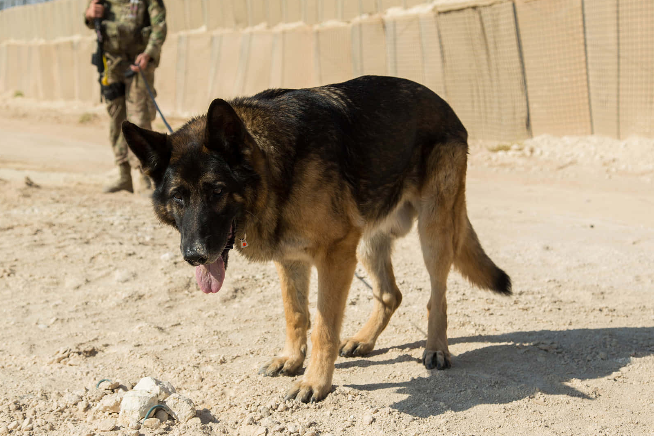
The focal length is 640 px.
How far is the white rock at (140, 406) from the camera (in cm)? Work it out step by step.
Edges: (121, 403), (157, 403)
Real size ≈ 17.9 cm
Size in the image = 157 - 121 = 36 px
Depth = focal length * real size / size in the image = 640 * 17.9 / 36 = 318.2 cm
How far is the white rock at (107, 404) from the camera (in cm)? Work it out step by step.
Edges: (97, 403), (120, 403)
Real size ≈ 11.7 cm
Size in the image = 120 - 97 = 23 px
Depth = focal length * real size / size in the image = 640 * 11.7 / 23 = 325.6 cm
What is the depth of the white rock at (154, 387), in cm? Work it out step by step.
Edges: (141, 378), (174, 392)
Real size ≈ 18.5 cm
Size in the image = sqrt((174 - 141)^2 + (392 - 378)^2) = 36 px
Depth = focal length * real size / size in the image = 640 * 18.5 / 36 = 328.9 cm
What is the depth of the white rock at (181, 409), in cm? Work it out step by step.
Edges: (172, 393), (190, 419)
Real size ≈ 15.3 cm
Size in the image = sqrt((190 - 172)^2 + (419 - 393)^2) = 32 px
Depth = focal length * real size / size in the image = 640 * 15.3 / 32 = 306.0 cm
